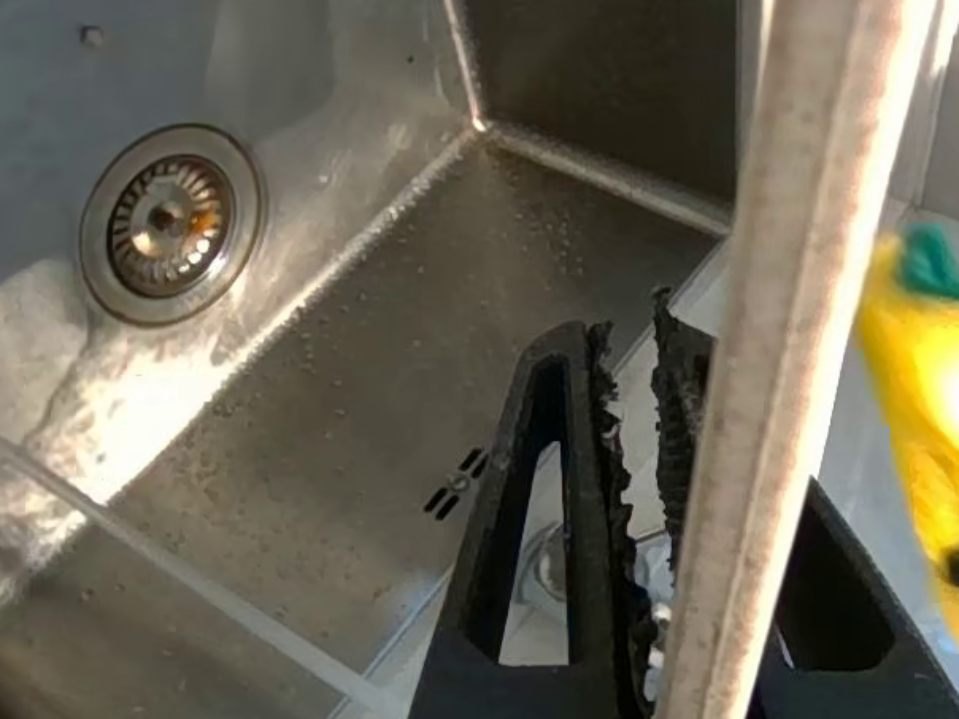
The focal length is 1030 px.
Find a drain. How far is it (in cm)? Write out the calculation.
Position in the image: (177, 199)
Opposite edges: (106, 308), (234, 142)
Size in pixels = sqrt((234 - 106)^2 + (308 - 142)^2) = 210 px
Physical size: about 11.4 cm
Depth = focal length * physical size / size in pixels = 1030 * 11.4 / 210 = 55.9 cm
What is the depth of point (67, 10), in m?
0.455
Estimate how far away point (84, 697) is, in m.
0.538
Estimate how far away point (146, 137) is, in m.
0.521
